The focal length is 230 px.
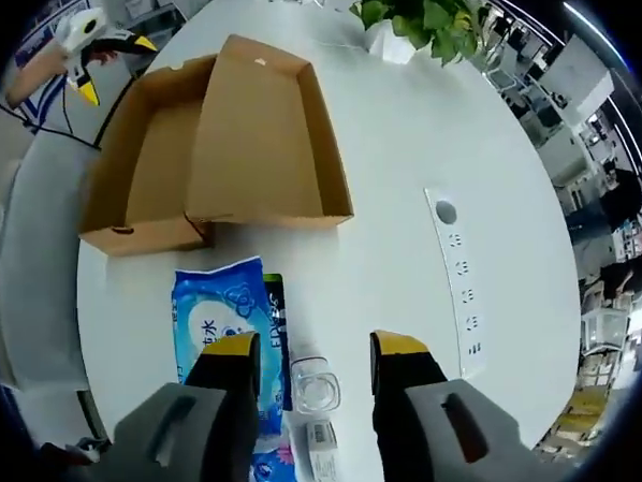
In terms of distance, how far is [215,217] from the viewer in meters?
0.172

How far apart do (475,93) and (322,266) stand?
28.13 inches

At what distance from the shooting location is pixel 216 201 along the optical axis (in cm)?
18.4

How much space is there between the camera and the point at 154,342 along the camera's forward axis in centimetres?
20.0

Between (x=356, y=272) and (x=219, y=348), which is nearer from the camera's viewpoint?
(x=219, y=348)

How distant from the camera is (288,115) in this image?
0.932 feet

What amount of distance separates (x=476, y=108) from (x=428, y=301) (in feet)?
1.805

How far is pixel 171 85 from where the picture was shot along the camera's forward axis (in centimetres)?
25.5

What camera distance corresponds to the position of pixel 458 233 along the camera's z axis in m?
0.298

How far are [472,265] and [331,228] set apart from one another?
225 millimetres

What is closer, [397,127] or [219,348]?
[219,348]

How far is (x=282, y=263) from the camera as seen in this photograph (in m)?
0.253

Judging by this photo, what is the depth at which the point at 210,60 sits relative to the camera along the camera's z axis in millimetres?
242

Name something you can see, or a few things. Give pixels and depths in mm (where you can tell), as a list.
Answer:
- power strip (456,278): 276 mm
- blue soft pack (220,329): 191 mm
- white table (400,176): 311 mm
- small clear bottle (316,391)
- tray (143,164): 260 mm

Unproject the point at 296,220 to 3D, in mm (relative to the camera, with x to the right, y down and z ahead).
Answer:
(-22, -18, 202)

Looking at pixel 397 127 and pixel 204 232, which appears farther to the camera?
pixel 397 127

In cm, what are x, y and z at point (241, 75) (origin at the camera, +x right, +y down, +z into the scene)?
(-11.5, -24.1, 25.0)

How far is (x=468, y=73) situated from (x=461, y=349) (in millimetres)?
891
